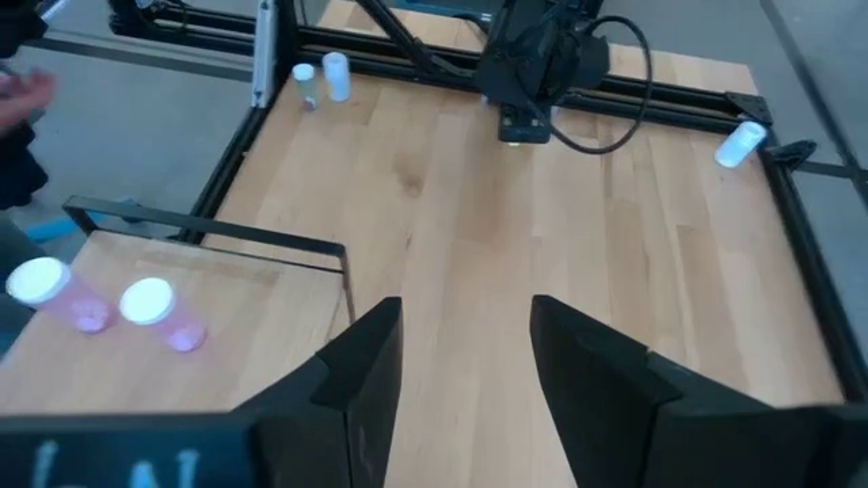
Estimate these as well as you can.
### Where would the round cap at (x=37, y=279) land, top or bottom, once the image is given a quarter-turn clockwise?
Top

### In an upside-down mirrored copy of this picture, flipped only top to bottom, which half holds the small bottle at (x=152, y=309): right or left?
Left

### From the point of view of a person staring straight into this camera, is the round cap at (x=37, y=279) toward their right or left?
Right

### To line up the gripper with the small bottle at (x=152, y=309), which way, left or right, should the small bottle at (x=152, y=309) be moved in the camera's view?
Right

